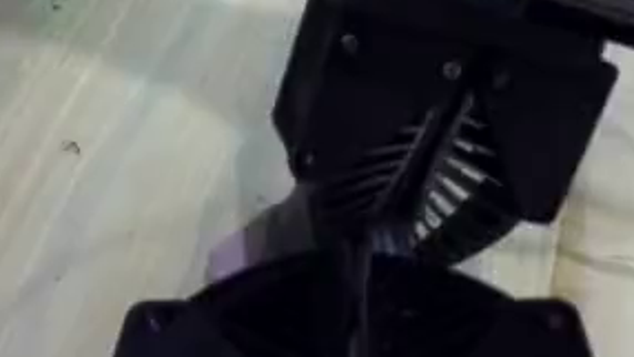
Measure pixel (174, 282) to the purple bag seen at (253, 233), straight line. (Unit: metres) 0.043
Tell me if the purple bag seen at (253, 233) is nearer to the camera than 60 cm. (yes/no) yes
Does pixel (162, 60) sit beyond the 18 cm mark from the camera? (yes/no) yes
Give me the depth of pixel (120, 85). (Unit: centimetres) 37.4
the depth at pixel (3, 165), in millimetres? 345
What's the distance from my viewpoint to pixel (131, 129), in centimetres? 36.5
